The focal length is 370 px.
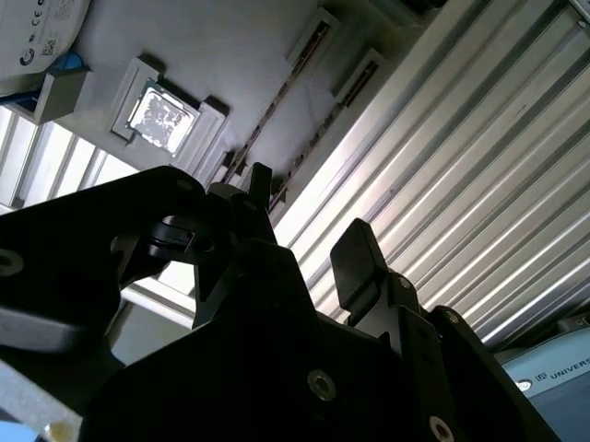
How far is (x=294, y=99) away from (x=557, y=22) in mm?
169

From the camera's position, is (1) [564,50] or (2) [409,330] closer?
(2) [409,330]

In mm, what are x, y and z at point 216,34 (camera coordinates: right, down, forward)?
(-48, -114, 222)

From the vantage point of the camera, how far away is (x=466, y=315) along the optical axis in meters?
0.339

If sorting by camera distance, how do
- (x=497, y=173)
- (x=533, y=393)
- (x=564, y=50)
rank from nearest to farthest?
(x=564, y=50), (x=497, y=173), (x=533, y=393)

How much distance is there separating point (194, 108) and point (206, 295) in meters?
0.169

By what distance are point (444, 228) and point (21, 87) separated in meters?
0.299

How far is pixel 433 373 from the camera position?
0.078 meters

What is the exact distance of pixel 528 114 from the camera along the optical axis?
25.1 centimetres

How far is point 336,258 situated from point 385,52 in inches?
5.86

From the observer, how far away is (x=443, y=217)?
0.290m

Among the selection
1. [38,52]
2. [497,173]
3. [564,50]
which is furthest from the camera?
[497,173]

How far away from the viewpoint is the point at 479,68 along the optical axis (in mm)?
237

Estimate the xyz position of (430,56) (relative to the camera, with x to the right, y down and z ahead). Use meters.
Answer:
(0.088, -0.106, 0.234)

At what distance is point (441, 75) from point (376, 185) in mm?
86

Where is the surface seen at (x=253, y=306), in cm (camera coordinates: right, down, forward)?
(-0.9, 1.9, 8.1)

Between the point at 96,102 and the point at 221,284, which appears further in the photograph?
the point at 96,102

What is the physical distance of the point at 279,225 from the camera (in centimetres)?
29.4

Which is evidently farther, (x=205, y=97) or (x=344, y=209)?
(x=344, y=209)

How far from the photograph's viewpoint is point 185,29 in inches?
8.67

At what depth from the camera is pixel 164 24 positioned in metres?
0.219

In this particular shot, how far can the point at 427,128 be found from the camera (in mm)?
256

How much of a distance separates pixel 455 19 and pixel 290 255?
21.0cm
